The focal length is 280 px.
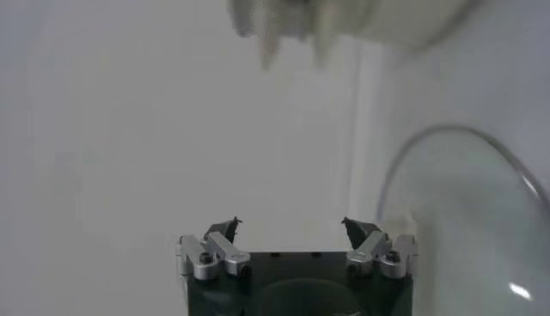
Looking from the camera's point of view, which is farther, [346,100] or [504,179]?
[346,100]

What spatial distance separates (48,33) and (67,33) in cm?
3.2

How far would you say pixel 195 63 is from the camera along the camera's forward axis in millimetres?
561

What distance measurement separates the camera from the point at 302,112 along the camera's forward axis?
59.3cm

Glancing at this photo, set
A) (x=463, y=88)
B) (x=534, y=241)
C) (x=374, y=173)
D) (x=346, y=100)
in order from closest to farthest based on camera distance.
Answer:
(x=534, y=241) → (x=463, y=88) → (x=374, y=173) → (x=346, y=100)

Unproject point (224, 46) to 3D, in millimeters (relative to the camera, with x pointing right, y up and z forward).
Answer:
(-103, 224, 561)

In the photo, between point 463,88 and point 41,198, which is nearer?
point 463,88

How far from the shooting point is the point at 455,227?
246 mm

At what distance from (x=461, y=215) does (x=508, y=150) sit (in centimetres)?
6.7

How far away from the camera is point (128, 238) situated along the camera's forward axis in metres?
0.575

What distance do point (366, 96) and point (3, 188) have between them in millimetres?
685

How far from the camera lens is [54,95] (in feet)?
1.734

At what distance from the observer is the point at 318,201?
625mm

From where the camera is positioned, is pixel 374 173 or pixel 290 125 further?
pixel 290 125

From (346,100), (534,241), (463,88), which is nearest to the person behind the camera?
(534,241)

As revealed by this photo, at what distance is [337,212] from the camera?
62.5 centimetres

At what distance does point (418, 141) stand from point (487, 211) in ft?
0.388

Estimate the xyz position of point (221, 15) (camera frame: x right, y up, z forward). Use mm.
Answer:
(-109, 282, 553)

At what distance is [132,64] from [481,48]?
0.558m

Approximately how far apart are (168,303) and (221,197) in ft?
0.832

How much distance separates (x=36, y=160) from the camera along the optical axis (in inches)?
20.88

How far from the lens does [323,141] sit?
1.982ft

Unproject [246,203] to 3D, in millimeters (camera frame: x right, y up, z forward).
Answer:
(-65, -96, 610)
